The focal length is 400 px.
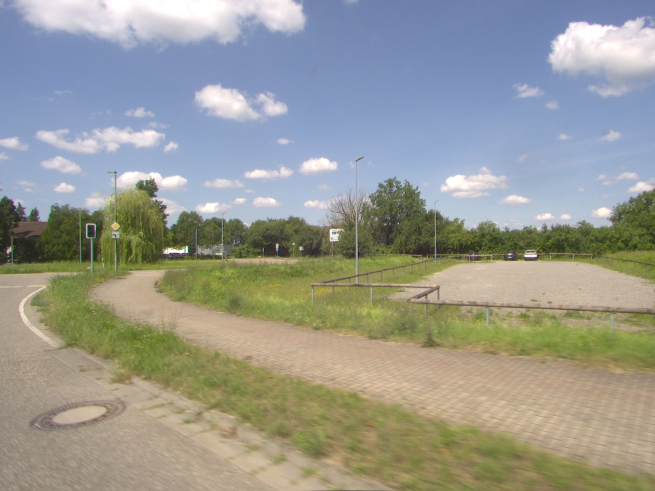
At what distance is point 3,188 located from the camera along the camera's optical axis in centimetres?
6119

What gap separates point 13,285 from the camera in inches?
737

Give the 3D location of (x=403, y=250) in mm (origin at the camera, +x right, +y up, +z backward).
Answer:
(13561, -836, -71189)

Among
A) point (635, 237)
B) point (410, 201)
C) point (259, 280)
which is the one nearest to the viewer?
point (259, 280)

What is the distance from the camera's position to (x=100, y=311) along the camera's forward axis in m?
9.29

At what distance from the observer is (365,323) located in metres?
7.60

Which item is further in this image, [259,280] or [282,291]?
[259,280]

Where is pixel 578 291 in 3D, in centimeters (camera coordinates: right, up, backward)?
(1353, -236, -2090)

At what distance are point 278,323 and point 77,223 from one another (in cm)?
6701

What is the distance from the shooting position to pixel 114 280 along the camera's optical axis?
71.5 ft

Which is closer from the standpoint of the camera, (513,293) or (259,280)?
(513,293)

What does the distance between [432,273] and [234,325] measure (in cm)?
3034

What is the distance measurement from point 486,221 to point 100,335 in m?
69.5

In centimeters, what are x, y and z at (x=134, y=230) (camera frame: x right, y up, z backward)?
(-2294, 170, -4946)

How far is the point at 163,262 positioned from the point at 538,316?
158 ft

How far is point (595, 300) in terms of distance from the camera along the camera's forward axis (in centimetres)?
1765

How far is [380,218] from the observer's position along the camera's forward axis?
3022 inches

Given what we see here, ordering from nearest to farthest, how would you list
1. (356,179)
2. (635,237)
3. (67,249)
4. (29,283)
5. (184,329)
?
(184,329)
(29,283)
(356,179)
(635,237)
(67,249)

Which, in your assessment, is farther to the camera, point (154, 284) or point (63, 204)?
point (63, 204)

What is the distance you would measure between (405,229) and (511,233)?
18.1 metres

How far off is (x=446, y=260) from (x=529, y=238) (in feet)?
57.8

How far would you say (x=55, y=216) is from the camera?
213 feet

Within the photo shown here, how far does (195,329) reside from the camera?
847 cm
